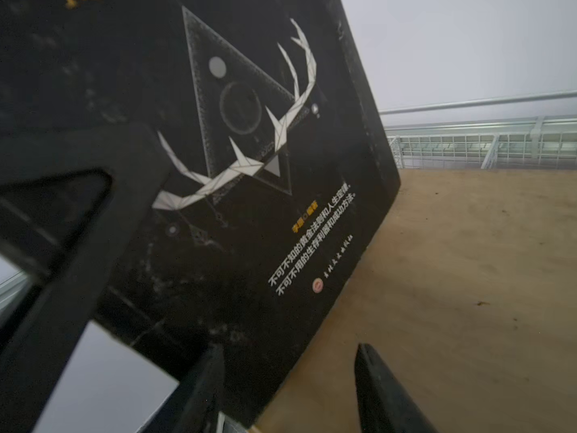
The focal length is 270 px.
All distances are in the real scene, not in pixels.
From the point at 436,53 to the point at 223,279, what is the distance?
13.49 inches

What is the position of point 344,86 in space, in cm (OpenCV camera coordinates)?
(2.8, -6.0, 13.1)

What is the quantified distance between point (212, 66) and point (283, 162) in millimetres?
40

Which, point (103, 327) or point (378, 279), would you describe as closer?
point (103, 327)

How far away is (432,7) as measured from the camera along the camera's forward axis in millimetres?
280

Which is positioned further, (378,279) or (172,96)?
(378,279)

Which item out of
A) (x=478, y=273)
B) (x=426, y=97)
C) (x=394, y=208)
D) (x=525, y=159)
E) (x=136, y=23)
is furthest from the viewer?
(x=426, y=97)

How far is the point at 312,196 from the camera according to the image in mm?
120

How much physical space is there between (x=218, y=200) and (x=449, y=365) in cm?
10.4

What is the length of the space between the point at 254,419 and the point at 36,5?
0.14 metres

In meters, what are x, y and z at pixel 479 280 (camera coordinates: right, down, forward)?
(0.089, 0.028, 0.127)

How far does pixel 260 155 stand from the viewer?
100mm

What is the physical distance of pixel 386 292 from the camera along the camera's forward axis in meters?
0.14

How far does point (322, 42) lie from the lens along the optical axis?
119 mm

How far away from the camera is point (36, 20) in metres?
0.06

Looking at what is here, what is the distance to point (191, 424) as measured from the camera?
6.8 cm

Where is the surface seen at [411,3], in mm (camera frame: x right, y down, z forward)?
(135, -220, 290)

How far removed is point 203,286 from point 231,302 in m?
0.01

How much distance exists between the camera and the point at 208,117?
86 mm

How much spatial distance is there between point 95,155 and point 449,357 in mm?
134

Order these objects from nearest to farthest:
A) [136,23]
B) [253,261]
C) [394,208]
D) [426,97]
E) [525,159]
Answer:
[136,23]
[253,261]
[394,208]
[525,159]
[426,97]

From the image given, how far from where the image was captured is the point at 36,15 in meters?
0.06

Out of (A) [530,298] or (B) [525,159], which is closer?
(A) [530,298]
